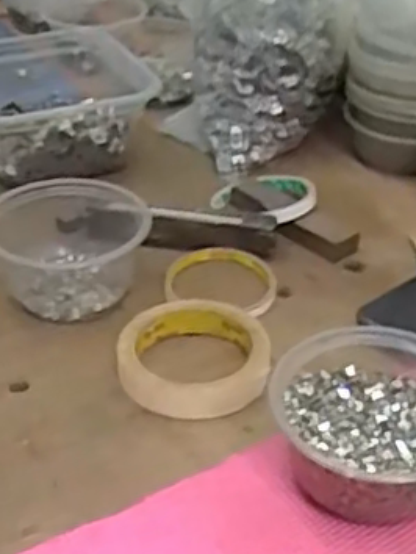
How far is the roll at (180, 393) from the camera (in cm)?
57.6
